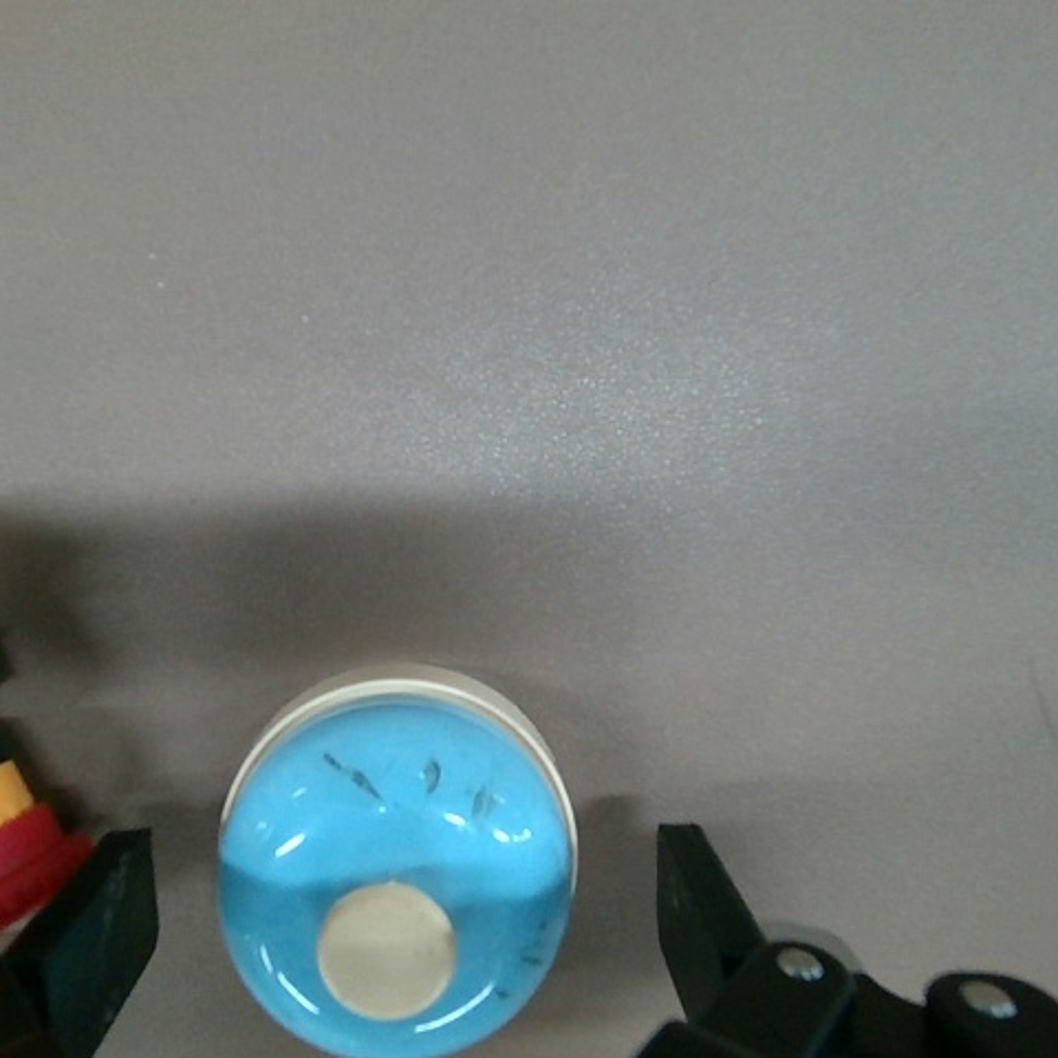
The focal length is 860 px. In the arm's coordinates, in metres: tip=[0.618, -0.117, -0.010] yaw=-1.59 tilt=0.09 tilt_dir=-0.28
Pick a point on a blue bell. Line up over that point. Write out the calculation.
Blue bell: at (400, 860)
Going straight down, the gripper lands at: (404, 843)
Offset right in the image ≈ 0.001 m
Offset up in the image ≈ 0.014 m
Image right, in the arm's axes = (cos(yaw), sin(yaw)) = (cos(-1.59), sin(-1.59)) = (-0.019, -1.000)
Image up, in the arm's axes = (-sin(yaw), cos(yaw)) = (1.000, -0.019)
Move = offset right * image right + offset up * image up = 0.001 * (-0.019, -1.000) + 0.014 * (1.000, -0.019) = (0.014, -0.001) m
New position = tip + move = (0.618, -0.117) + (0.014, -0.001) = (0.632, -0.118) m
Length of the move = sqrt(0.014^2 + (-0.001)^2) = 0.014 m
Already lined up (within 0.02 m)? 0.014 < 0.02, so yes
